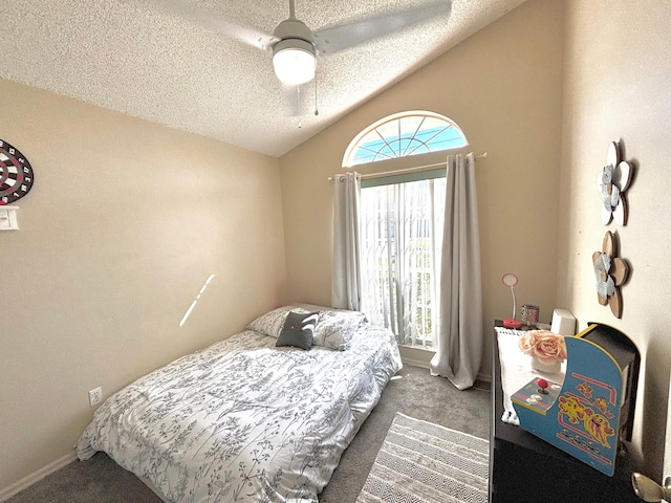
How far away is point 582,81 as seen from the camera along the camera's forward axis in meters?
1.57

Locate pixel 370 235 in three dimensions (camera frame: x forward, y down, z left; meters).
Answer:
(2.87, -0.18, -0.38)

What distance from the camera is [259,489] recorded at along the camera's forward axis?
3.66ft

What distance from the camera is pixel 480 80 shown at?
2.25 metres

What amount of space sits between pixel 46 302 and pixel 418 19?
2.81 meters

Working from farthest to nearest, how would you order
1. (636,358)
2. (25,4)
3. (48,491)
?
1. (48,491)
2. (25,4)
3. (636,358)

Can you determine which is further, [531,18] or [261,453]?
[531,18]

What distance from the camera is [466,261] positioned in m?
2.31

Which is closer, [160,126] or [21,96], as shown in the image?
[21,96]

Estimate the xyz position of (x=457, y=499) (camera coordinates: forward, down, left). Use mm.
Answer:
(1404, 1328, -654)

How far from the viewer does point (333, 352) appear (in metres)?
2.26

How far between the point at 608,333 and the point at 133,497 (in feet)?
8.08

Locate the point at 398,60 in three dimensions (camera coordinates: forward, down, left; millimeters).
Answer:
(2236, -1632, -541)

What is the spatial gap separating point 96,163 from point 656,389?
9.91 feet

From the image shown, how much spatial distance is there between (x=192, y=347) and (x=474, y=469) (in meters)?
2.36

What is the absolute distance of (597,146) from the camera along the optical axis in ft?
4.44

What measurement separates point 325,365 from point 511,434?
4.50 feet

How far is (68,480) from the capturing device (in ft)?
5.26

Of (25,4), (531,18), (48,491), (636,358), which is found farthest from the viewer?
(531,18)

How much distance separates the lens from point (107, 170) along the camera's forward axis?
74.5 inches

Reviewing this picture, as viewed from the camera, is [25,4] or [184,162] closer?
[25,4]

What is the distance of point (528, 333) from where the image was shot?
131cm

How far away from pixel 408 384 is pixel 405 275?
1037mm
